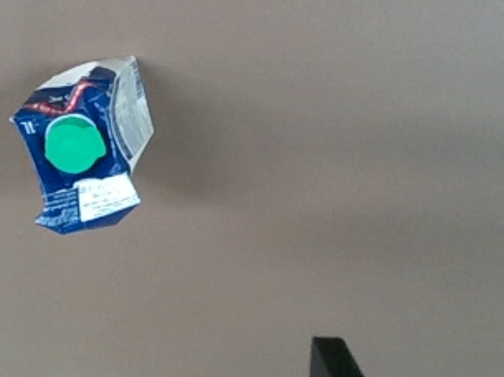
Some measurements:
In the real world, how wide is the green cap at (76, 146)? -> 3.4 centimetres.
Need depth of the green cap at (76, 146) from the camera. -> 37.1 centimetres.
